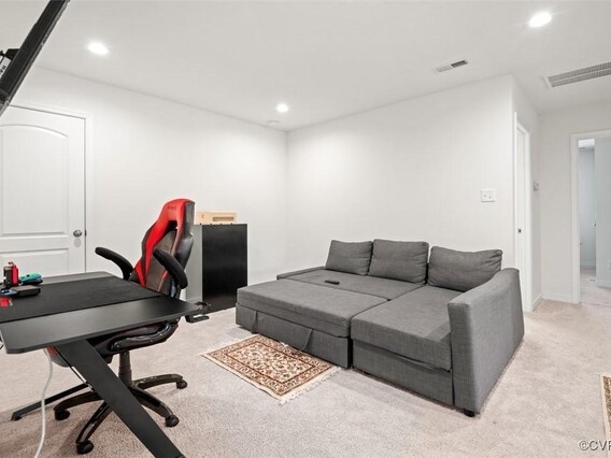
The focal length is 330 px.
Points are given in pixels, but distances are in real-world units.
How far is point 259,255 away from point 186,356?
8.03 feet

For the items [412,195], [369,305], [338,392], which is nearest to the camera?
[338,392]

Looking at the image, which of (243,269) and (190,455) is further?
(243,269)

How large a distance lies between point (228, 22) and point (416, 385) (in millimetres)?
2786

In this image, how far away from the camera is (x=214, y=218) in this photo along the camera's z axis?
13.0ft

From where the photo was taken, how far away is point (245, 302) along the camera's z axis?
10.3 ft

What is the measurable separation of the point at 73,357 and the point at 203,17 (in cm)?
227

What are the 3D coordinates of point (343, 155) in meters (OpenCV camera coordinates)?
(0.53, -1.03, 4.56)

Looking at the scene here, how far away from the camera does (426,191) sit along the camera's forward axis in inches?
148

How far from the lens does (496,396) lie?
2.04 metres

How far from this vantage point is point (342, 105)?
4125 millimetres

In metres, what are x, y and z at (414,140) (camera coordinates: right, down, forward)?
(1.27, -1.04, 3.83)

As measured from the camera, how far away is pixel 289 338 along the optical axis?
2715 mm

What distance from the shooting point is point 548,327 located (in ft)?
10.7

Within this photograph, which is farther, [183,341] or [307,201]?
[307,201]

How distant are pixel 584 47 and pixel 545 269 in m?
2.76

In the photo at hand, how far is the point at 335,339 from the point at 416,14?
2373 mm

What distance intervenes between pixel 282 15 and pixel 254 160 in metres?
2.71

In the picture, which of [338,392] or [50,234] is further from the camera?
[50,234]

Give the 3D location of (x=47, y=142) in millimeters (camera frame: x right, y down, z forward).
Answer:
(-2455, -823, 3070)

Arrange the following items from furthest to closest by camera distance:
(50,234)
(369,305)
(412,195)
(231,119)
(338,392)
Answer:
(231,119) > (412,195) > (50,234) > (369,305) > (338,392)

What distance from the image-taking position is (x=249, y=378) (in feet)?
7.31

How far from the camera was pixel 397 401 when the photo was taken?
199cm
